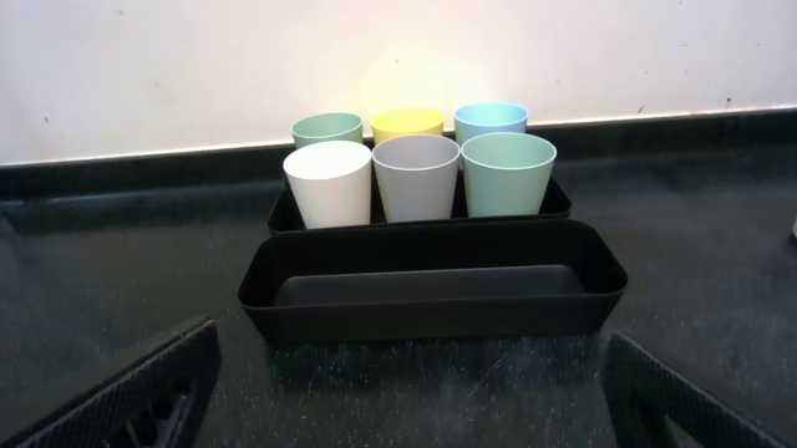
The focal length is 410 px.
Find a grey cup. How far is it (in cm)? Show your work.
Location: (407, 151)
Edge pixels: (377, 180), (456, 175)
Size in pixels = √((456 − 377)² + (180 − 175)²) = 79 px
True size ≈ 6.6 cm
Depth = focal length × true size ÷ size in pixels = 410 × 6.6 ÷ 79 = 34.3 cm
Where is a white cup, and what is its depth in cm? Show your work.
Location: (325, 194)
Edge pixels: (291, 187), (370, 180)
Size in pixels = √((370 − 291)² + (187 − 180)²) = 79 px
True size ≈ 6.7 cm
Depth = focal length × true size ÷ size in pixels = 410 × 6.7 ÷ 79 = 34.8 cm
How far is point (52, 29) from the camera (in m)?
0.43
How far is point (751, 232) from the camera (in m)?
0.35
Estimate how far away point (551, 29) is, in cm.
41.5
